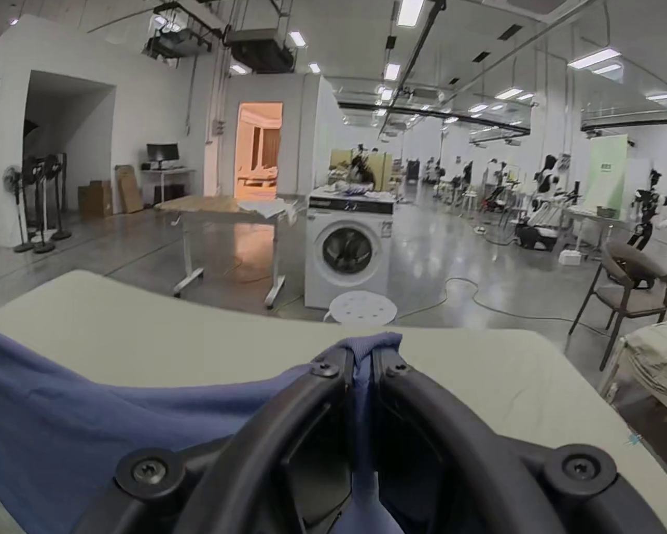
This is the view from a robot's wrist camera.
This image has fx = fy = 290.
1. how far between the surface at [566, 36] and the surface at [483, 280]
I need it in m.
6.93 m
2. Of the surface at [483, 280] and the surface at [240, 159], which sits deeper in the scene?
the surface at [240, 159]
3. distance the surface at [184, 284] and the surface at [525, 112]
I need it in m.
9.45 m
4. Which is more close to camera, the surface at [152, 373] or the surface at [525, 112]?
the surface at [152, 373]
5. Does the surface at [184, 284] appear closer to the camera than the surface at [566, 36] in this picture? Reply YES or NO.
YES
